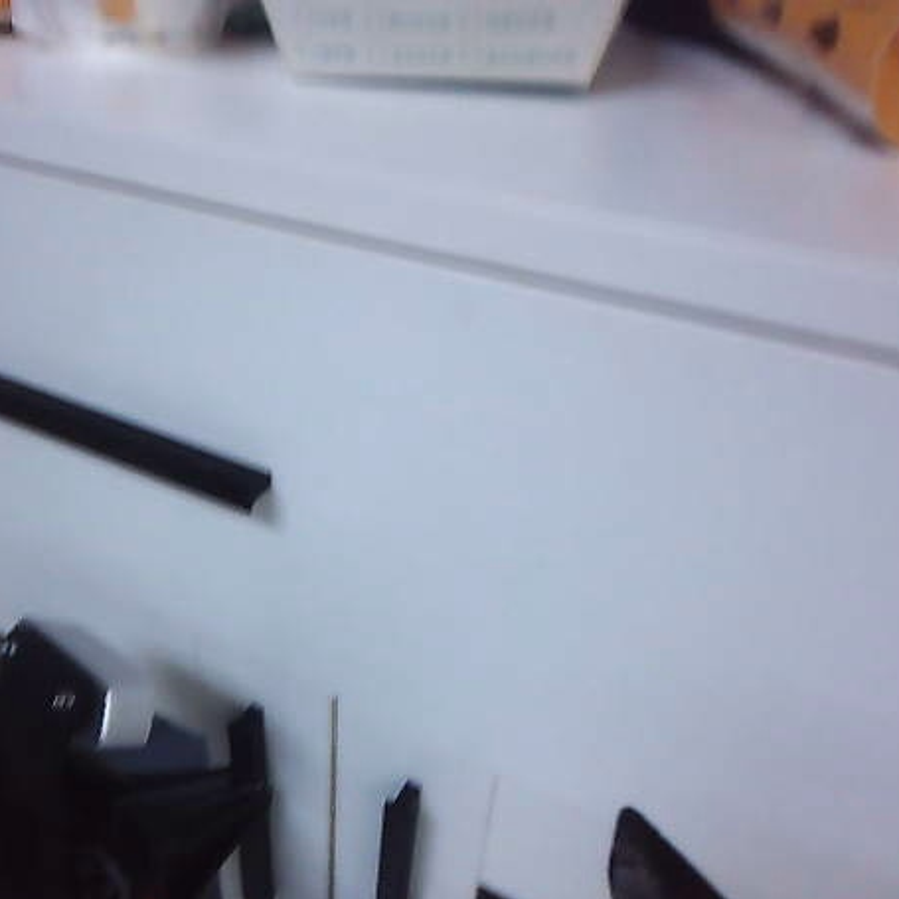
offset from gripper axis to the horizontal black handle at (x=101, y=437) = 8.4 cm left; 8.2 cm down.
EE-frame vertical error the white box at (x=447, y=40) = 4.7 cm up.
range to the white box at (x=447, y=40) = 29.6 cm.
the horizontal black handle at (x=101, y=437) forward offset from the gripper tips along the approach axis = 22.7 cm.
